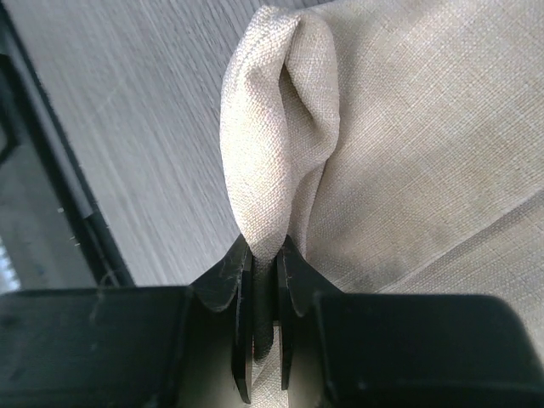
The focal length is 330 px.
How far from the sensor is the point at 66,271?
25.4 cm

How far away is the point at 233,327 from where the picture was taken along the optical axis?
2.40 inches

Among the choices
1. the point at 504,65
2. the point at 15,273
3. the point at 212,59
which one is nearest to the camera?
the point at 504,65

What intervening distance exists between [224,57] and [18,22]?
0.176 meters

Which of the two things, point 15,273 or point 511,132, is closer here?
point 511,132

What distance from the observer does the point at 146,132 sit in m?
0.188

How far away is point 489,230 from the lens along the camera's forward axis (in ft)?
0.383

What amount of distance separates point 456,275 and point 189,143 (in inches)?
5.37

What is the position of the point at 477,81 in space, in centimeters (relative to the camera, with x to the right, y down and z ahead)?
(6.8, -4.1, 11.0)

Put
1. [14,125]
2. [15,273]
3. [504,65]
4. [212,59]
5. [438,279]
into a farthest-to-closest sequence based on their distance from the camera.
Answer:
[15,273]
[14,125]
[212,59]
[438,279]
[504,65]

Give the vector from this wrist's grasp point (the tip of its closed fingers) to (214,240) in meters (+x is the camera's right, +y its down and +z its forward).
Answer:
(-0.029, 0.002, 0.029)

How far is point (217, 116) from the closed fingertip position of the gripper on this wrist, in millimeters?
67

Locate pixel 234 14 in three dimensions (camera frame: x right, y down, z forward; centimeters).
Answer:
(-1.8, -8.5, 14.8)

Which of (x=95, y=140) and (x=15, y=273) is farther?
(x=15, y=273)

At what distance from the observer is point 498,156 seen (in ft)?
0.366

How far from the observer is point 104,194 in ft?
0.710

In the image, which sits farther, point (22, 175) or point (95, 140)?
point (22, 175)

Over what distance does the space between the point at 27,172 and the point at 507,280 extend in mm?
309

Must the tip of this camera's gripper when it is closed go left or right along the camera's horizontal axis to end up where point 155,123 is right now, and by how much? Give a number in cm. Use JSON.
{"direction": "left", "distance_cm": 6.2}

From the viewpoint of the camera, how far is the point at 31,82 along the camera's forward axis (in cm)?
24.2

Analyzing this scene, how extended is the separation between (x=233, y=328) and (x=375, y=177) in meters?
0.091

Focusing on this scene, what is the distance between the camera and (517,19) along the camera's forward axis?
103 millimetres

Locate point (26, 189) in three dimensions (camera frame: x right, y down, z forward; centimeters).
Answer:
(-19.3, -1.1, 25.8)

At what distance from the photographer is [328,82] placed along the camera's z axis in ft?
0.385

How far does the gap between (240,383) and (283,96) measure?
0.094 meters

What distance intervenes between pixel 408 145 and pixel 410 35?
3.9cm

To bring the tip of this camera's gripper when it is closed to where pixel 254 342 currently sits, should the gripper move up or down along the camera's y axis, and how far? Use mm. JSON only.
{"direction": "down", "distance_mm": 27}
